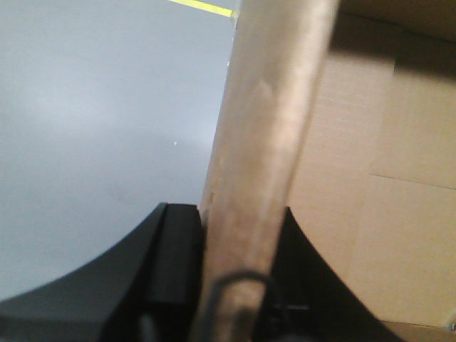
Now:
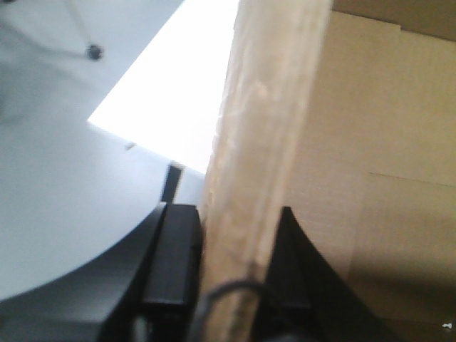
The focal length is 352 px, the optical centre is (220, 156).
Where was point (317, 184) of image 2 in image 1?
[315, 184]
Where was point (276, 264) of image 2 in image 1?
on the gripper
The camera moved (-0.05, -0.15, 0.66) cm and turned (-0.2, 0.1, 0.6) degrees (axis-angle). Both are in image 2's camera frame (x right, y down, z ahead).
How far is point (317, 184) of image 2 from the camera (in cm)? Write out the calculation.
In image 1: (315, 184)
Lens distortion: small
With the camera's turn undone = (315, 184) rotated by (0.2, -0.1, -0.6) degrees = (315, 182)
Disparity in x = 315 - 317 = -2 px, too small to triangulate
Depth ≈ 30.9 cm
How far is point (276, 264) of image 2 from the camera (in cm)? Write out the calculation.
In image 1: it moves with the camera, so can't triangulate
Depth ≈ 8.4 cm
